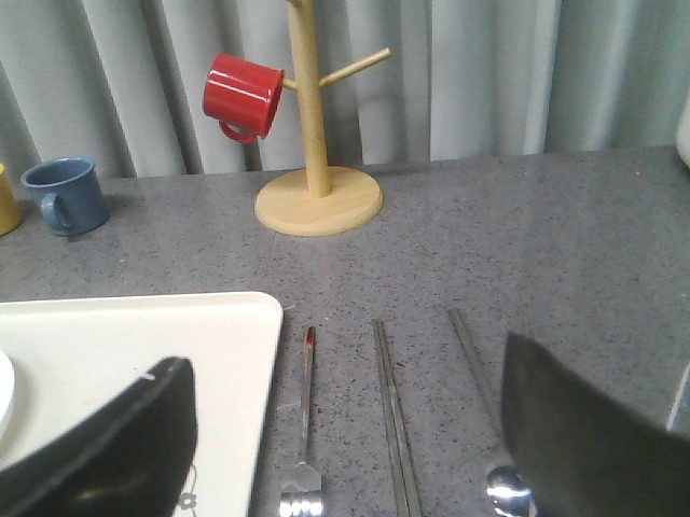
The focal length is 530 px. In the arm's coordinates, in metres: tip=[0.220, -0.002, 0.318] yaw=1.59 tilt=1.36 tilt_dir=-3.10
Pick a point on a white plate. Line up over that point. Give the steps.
White plate: at (76, 350)
Going straight down, the gripper lands: below the picture
Gap right in the picture ~ -0.241 m
Gap up in the picture ~ 0.237 m
Picture right, in the arm's axes = (cos(yaw), sin(yaw)) = (cos(1.59), sin(1.59)) = (-0.019, 1.000)
Picture up, in the arm's axes = (-sin(yaw), cos(yaw)) = (-1.000, -0.019)
Move = gap right * picture right + gap up * picture up = -0.241 * (-0.019, 1.000) + 0.237 * (-1.000, -0.019) = (-0.232, -0.246) m
New position = tip + move = (0.220, -0.002) + (-0.232, -0.246) = (-0.012, -0.248) m
Length of the move = sqrt((-0.232)**2 + (-0.246)**2) = 0.338 m
Lined up before moving (within 0.02 m)? 0.338 >= 0.02, so no
